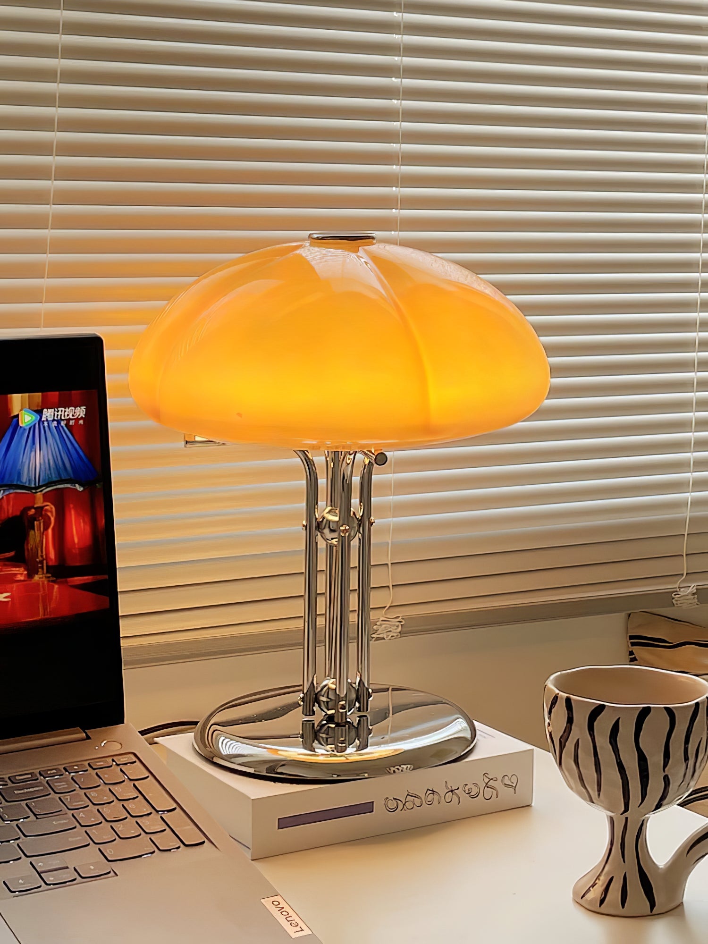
1. If I'm looking through this camera, how far away is the white book in meters? A rough figure will do.
1.3 m.
2. What is the distance between the camera and the metal rod cluster in meters? A rough figure will do.
1.4 m.
3. What's the distance from my viewpoint to the table lamp near column 348, row 403 in meters? A rough figure will do.
1.2 m.
4. Report the depth value at the surface at column 264, row 327. Use meters. A rough figure will do.
1.2 m.
5. distance from camera to the surface at column 346, row 701 in meters? A rough figure will do.
1.4 m.
